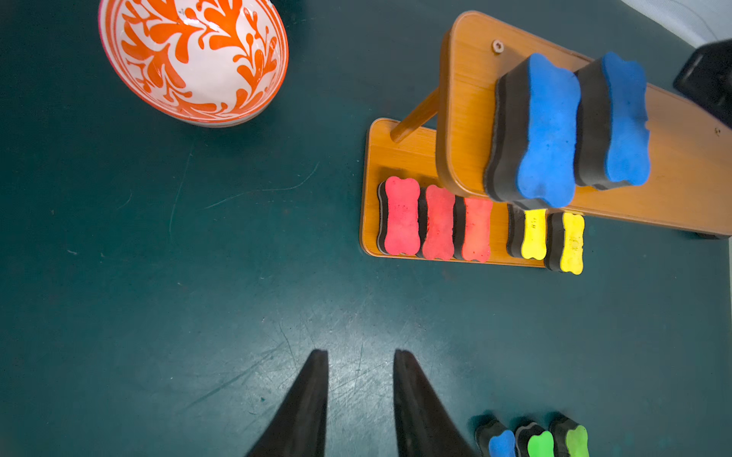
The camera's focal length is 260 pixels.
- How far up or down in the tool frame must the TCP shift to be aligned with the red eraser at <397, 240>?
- In the gripper's own frame, the vertical correction needed to align with the red eraser at <397, 240> is 36 millimetres down.
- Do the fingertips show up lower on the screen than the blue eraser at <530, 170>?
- Yes.
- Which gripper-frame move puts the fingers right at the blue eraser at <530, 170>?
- 79 millimetres to the right, 54 millimetres up and 55 millimetres forward in the hand's frame.
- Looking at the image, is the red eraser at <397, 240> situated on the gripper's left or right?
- It's right for the red eraser at <397, 240>.
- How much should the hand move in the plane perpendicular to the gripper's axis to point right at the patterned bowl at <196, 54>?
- Move the gripper 136 millimetres to the left and 108 millimetres up.
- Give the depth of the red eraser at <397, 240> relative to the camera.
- 242 millimetres or so.
